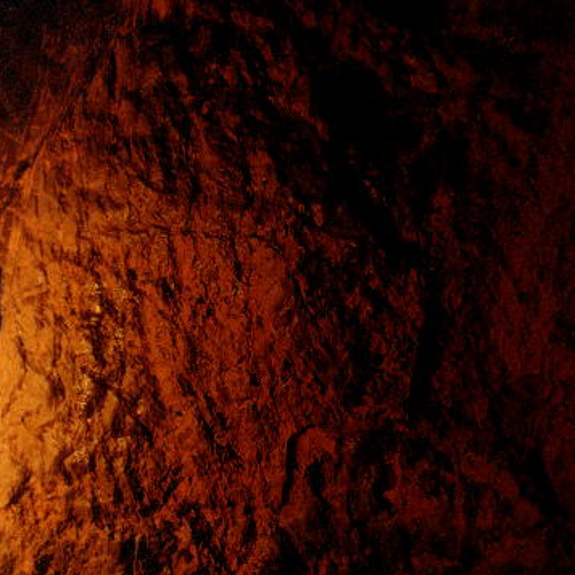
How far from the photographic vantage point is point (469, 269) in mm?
1608

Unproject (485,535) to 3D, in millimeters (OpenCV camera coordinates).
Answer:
(651, 816, 1614)

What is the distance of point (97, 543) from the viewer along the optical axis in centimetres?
242

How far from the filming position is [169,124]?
7.22ft

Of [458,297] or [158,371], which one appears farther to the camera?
[158,371]

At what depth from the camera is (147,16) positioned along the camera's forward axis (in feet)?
7.64

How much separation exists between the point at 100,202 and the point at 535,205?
1.93m

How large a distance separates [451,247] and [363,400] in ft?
2.06

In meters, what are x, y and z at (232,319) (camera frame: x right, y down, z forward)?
(-0.22, 0.14, 2.12)

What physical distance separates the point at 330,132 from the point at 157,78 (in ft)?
2.80

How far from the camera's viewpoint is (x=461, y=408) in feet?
5.47

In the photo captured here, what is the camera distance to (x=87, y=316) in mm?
2559

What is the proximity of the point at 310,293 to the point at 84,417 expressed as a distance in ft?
4.58

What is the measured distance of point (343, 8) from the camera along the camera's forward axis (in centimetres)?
185

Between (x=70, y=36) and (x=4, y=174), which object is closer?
(x=70, y=36)

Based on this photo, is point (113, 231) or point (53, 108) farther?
point (53, 108)

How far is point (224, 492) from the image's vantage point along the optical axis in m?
2.24

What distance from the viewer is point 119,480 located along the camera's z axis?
95.3 inches

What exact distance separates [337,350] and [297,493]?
0.66 m

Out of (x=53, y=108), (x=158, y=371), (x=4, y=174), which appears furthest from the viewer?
(x=4, y=174)

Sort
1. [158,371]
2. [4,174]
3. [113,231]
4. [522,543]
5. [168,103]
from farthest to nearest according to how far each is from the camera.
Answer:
[4,174]
[113,231]
[158,371]
[168,103]
[522,543]

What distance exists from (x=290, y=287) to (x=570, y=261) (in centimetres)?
95

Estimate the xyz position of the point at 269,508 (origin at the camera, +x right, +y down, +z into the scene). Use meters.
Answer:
(-0.07, 0.93, 2.11)
